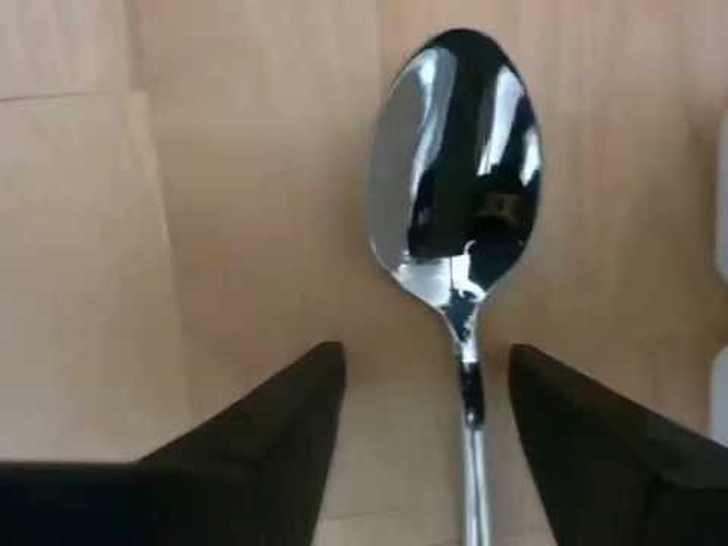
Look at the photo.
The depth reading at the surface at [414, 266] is 0.085 m.
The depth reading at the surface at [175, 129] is 0.086 m.
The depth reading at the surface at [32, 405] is 0.091 m.
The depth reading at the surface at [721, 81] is 0.090 m.
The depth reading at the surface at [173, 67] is 0.084 m.
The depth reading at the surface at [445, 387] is 0.095 m.
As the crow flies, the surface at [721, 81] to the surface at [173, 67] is 0.101 m.
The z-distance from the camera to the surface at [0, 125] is 0.085 m.
